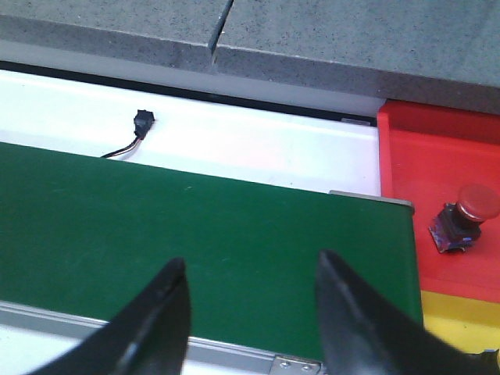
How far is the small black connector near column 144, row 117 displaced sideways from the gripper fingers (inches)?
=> Left: 5.4 in
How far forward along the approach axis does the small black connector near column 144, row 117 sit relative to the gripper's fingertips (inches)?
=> Approximately 15.2 in
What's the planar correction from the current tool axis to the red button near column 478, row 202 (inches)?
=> Right: 8.1 in and down: 2.9 in
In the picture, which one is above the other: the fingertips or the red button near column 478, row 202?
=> The red button near column 478, row 202
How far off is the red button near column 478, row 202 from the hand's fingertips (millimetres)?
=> Approximately 314 mm
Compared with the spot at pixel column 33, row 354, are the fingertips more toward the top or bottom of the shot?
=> Top
